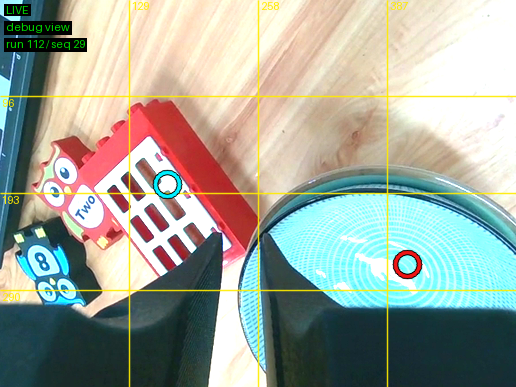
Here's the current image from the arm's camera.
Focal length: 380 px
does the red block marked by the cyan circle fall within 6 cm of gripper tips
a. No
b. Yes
a. No
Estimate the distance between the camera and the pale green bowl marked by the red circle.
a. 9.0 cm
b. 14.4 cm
b. 14.4 cm
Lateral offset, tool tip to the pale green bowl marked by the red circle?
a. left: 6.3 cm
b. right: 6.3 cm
b. right: 6.3 cm
